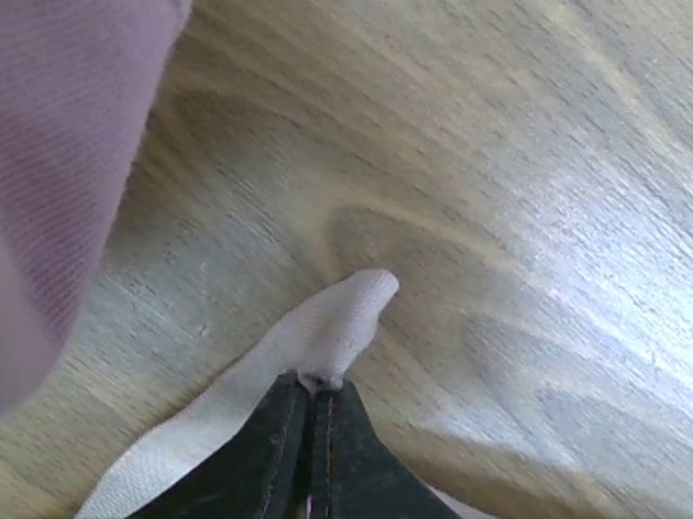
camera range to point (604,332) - 14.4 centimetres
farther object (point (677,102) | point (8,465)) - Point (8,465)
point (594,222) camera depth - 13.9 centimetres
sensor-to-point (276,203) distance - 14.0 centimetres
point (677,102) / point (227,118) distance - 8.1 centimetres
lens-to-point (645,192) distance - 13.7 centimetres
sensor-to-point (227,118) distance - 13.7 centimetres
